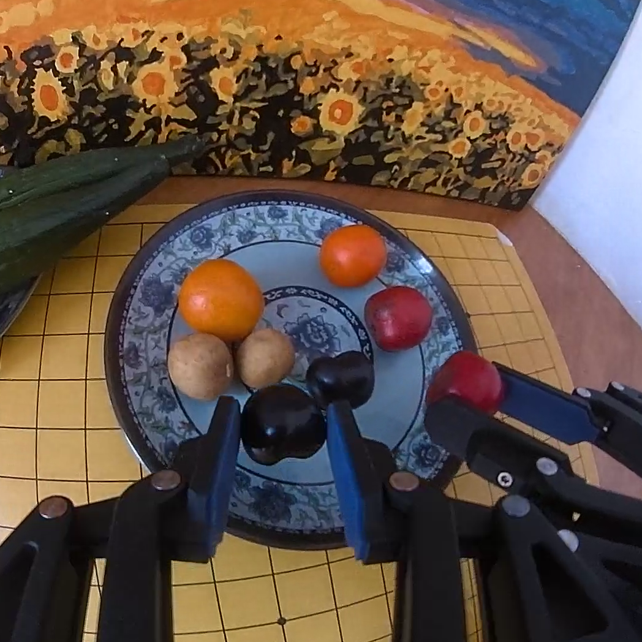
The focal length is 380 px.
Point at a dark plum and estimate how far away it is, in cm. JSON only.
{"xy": [345, 378], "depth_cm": 14.7}
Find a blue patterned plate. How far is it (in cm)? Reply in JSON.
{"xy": [149, 336], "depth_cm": 15.5}
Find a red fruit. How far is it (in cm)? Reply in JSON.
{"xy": [398, 318], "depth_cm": 16.1}
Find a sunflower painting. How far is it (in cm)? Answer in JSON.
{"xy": [234, 48], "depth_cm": 16.1}
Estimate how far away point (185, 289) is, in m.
0.147
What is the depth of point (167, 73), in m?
0.166
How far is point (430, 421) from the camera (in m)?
0.120
